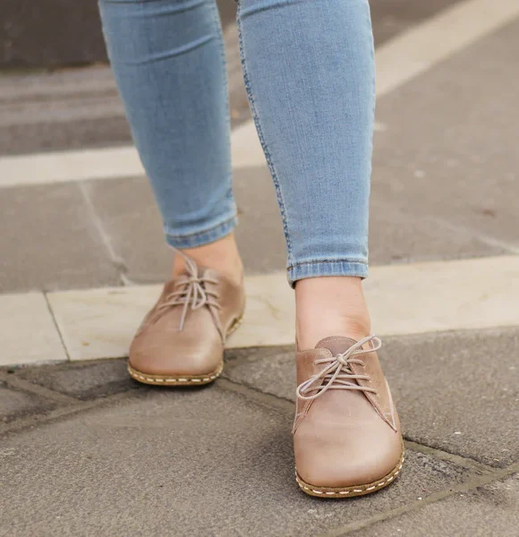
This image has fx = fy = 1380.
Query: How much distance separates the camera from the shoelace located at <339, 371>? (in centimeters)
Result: 136.2
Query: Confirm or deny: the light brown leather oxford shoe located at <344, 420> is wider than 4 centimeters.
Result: yes
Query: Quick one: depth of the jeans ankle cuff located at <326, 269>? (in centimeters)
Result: 137.0
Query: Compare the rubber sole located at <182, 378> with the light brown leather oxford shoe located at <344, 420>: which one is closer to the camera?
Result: light brown leather oxford shoe
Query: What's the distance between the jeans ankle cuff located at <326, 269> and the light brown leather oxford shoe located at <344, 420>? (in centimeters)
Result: 15.0
